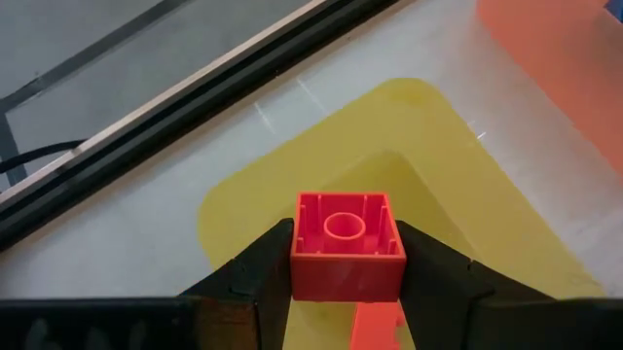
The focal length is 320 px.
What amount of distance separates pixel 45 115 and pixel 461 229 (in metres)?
1.413

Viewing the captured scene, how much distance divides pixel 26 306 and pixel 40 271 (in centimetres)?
24.3

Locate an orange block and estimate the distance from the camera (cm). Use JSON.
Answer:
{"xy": [348, 247], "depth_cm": 9.4}

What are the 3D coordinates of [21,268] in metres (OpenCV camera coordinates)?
(-0.202, 0.063, 0.216)

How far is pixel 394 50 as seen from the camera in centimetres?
22.7

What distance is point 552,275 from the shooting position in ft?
0.464

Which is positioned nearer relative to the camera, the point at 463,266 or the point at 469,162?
the point at 463,266

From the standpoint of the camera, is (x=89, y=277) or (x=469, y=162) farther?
(x=89, y=277)

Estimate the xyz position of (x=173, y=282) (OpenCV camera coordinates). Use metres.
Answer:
(-0.092, 0.068, 0.204)

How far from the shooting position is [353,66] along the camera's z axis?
227mm

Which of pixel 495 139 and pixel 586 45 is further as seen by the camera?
pixel 495 139

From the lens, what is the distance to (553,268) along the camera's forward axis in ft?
0.461

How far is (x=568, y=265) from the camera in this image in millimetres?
137

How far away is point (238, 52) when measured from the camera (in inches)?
8.97

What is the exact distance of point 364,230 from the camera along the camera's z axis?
0.095m

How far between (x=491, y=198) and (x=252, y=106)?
164 millimetres

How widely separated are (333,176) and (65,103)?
131.6cm

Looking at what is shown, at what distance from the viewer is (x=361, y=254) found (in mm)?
97
